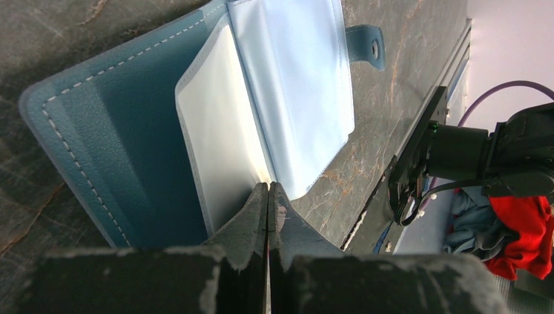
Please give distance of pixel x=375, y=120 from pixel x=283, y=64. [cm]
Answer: 15.2 cm
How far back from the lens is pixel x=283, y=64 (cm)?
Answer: 13.3 cm
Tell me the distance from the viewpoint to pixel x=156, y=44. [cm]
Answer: 9.5 cm
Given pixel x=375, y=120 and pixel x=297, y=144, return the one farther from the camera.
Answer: pixel x=375, y=120
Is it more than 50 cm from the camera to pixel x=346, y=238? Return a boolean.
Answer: false
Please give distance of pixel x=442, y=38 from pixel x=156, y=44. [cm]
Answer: 40.8 cm
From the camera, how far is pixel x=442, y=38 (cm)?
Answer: 40.1 cm
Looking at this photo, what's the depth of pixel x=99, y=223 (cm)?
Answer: 8.9 cm
